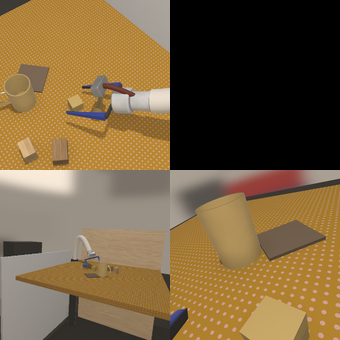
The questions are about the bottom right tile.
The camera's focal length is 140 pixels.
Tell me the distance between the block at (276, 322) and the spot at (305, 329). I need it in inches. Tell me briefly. A string stretched from the block at (276, 322) to the spot at (305, 329) would measure 0.9 inches.
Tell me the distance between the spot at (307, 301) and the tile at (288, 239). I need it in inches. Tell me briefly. A string stretched from the spot at (307, 301) to the tile at (288, 239) would measure 4.9 inches.
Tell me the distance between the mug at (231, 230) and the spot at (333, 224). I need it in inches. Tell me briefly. A string stretched from the mug at (231, 230) to the spot at (333, 224) would measure 7.2 inches.
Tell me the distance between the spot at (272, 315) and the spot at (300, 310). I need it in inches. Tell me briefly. A string stretched from the spot at (272, 315) to the spot at (300, 310) would measure 0.8 inches.
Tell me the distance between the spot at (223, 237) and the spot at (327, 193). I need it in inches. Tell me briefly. A string stretched from the spot at (223, 237) to the spot at (327, 193) would measure 13.7 inches.
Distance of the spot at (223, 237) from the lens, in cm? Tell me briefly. The spot at (223, 237) is at a depth of 18.9 centimetres.
